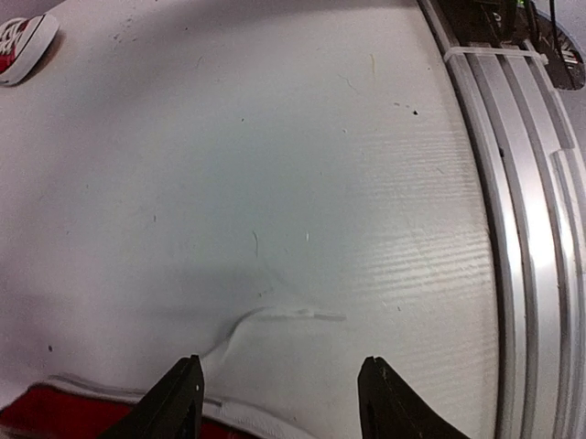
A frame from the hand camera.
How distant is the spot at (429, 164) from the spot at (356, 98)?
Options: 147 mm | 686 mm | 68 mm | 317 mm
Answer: 68 mm
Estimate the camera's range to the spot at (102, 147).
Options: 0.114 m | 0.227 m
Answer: 0.227 m
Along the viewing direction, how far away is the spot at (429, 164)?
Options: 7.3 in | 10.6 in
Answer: 7.3 in
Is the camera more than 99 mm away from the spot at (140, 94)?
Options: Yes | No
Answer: Yes
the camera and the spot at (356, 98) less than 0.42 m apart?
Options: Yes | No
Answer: Yes
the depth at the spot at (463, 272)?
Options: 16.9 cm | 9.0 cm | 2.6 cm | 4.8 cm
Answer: 16.9 cm
